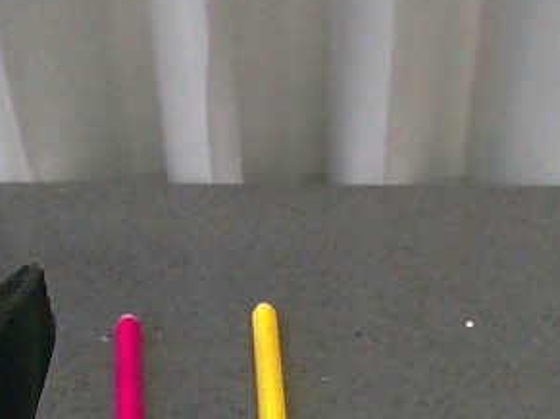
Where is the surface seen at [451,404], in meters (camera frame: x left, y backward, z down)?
(-0.100, -0.462, 0.113)

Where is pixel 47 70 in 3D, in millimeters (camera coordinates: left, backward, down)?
(189, -615, -113)

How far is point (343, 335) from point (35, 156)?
0.312 meters

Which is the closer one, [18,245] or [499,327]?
[499,327]

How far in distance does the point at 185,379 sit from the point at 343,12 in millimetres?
296

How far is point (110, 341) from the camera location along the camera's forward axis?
0.510 meters

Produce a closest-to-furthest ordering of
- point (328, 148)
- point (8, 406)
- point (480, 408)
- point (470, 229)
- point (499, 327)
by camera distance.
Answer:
1. point (8, 406)
2. point (480, 408)
3. point (499, 327)
4. point (470, 229)
5. point (328, 148)

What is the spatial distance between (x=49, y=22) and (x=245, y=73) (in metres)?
0.161

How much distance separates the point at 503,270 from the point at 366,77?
181 mm

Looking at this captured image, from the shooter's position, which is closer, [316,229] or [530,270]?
[530,270]

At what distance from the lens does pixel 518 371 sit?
1.579 feet

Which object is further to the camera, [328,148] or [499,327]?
[328,148]

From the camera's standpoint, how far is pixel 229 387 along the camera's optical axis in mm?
476

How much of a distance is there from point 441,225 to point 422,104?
0.338 feet

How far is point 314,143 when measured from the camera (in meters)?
0.688

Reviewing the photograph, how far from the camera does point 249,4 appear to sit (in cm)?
58.7

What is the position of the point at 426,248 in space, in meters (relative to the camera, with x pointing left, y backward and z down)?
(-0.111, -0.585, 0.029)

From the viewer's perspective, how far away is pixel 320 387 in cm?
47.5

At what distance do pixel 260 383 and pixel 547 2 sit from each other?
35.8 cm

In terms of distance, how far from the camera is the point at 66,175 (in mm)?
682

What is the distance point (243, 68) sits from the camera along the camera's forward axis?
617 millimetres

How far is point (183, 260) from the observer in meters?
0.580

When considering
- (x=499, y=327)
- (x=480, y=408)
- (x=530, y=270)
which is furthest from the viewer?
(x=530, y=270)
